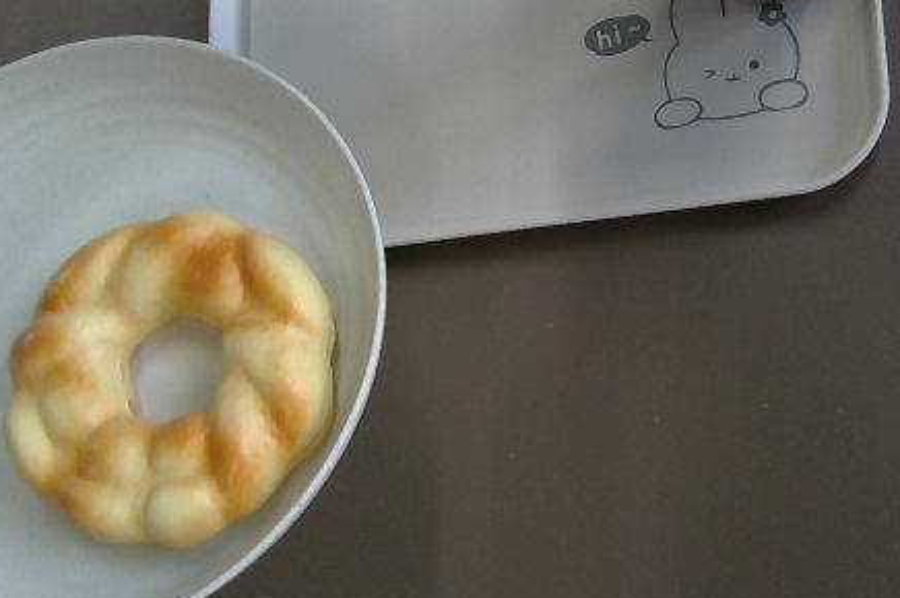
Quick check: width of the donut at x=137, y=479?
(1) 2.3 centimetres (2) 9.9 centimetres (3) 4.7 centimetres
(2)
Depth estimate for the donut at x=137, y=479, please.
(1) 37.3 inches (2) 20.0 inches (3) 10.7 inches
(3)
